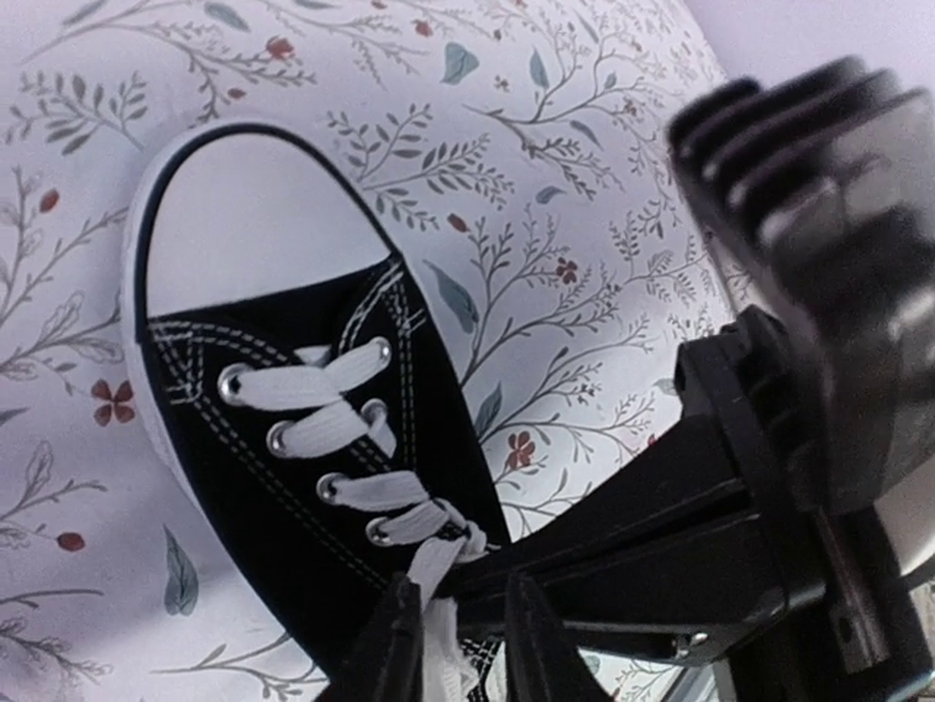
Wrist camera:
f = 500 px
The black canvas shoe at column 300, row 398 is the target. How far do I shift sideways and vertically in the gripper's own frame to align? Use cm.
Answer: left by 3.7 cm, up by 3.1 cm
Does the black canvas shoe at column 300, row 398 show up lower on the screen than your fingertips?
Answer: no
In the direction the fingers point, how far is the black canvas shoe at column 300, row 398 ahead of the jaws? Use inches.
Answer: about 1.1 in
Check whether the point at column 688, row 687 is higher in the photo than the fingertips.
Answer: no
